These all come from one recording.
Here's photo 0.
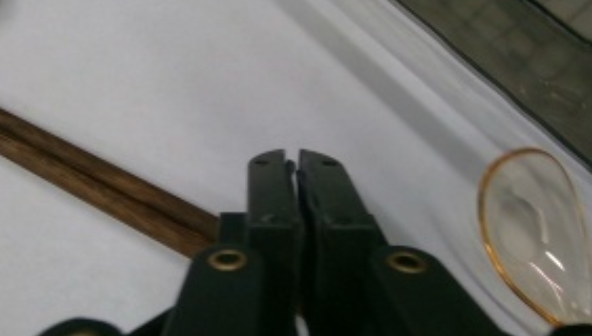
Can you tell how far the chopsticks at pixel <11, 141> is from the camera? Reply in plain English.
12.5 centimeters or so.
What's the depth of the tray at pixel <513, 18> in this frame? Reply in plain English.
Its depth is about 12.6 centimeters.
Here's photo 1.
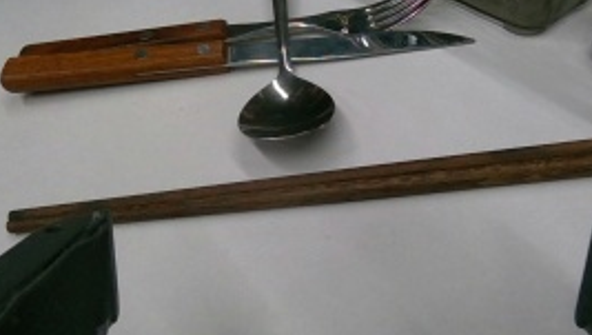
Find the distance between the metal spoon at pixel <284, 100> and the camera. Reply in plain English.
About 17.8 centimeters.
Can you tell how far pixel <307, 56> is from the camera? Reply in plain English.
Pixel <307, 56> sits about 21.0 centimeters away.
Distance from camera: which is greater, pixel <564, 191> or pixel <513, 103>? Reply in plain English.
Pixel <513, 103> is deeper.
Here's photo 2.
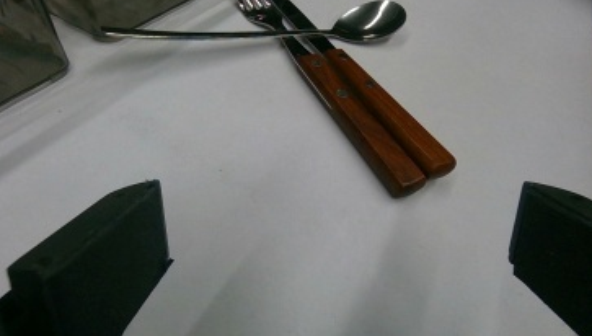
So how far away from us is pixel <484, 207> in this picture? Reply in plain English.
Looks like 15.8 centimeters.
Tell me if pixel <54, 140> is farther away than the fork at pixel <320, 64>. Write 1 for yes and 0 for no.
0
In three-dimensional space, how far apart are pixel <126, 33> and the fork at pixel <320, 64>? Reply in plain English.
Roughly 9.8 centimeters.
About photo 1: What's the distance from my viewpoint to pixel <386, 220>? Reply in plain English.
15.3 centimeters.
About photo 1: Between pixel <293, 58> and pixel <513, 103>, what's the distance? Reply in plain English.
roughly 9.0 centimeters
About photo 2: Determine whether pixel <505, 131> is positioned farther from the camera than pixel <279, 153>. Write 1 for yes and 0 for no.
1
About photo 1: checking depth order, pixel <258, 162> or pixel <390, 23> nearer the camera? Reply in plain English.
That would be pixel <258, 162>.
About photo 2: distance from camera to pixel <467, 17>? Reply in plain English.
27.8 centimeters.
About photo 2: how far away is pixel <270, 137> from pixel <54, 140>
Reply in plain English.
It comes to 9.2 centimeters.
